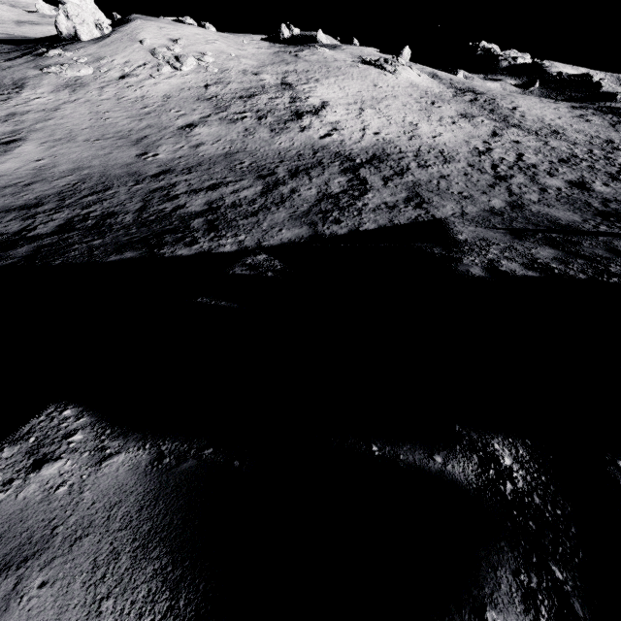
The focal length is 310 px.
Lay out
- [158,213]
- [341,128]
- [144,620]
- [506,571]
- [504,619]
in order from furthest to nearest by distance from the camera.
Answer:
[341,128]
[158,213]
[506,571]
[504,619]
[144,620]

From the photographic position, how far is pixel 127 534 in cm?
124

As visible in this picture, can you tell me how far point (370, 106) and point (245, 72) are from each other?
11026 millimetres

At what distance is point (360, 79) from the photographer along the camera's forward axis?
3003 cm

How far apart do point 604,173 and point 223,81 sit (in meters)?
25.1

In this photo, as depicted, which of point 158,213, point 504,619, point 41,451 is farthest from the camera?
point 158,213

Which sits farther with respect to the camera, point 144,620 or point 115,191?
point 115,191

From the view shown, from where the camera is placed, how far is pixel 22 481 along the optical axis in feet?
4.60

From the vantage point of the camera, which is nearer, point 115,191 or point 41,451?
point 41,451

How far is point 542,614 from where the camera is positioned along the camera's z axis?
1.22m

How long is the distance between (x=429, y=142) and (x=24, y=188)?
19.9m

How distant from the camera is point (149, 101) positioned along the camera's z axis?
1980 cm

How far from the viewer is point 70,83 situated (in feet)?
67.5

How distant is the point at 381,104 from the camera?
25375 millimetres

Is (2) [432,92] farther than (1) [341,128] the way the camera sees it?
Yes

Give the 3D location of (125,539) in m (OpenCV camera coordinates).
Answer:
(-0.72, 0.90, 1.22)

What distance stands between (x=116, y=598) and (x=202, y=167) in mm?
14689

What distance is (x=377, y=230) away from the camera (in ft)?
28.4

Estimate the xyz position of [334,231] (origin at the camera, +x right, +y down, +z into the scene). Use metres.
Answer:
(0.66, -2.19, 8.59)

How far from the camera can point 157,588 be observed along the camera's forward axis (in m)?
1.08

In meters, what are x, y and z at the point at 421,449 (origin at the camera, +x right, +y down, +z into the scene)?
(0.65, 0.81, 1.82)

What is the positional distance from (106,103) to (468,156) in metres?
21.5

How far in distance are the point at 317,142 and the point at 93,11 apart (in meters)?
28.1
